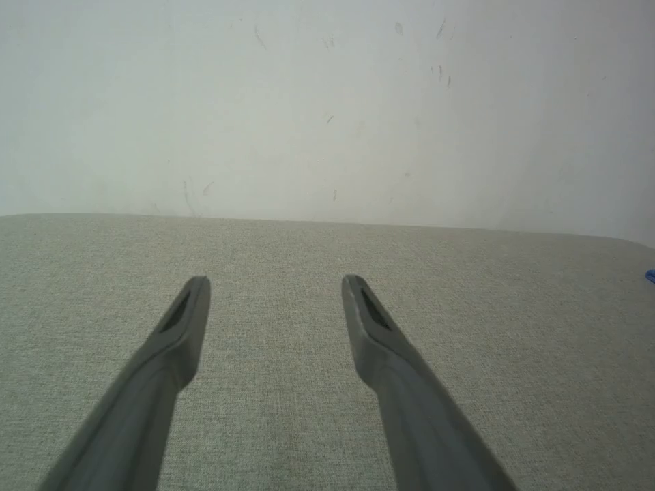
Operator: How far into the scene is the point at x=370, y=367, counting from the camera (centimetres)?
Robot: 7.9 centimetres
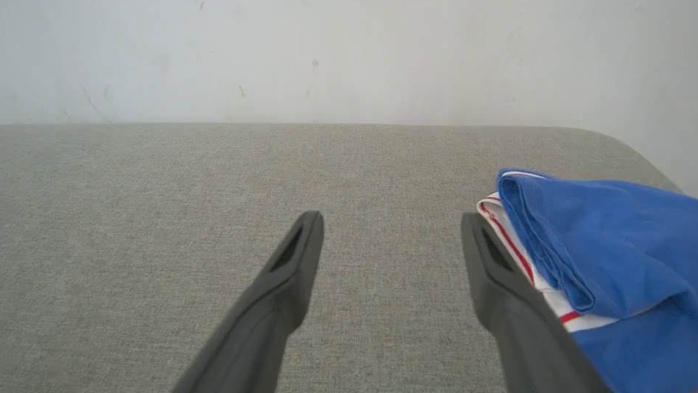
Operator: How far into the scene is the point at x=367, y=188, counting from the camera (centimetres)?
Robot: 33.4 centimetres
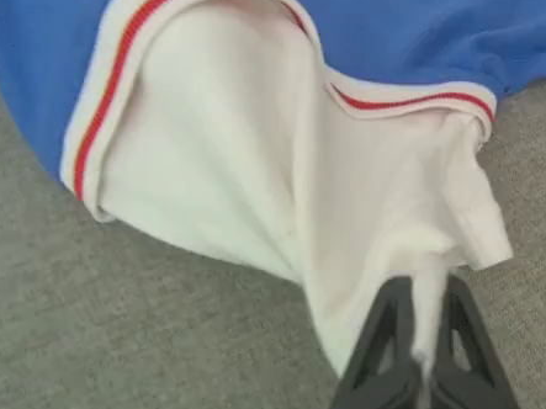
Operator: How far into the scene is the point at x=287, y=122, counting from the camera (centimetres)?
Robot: 14.9 centimetres
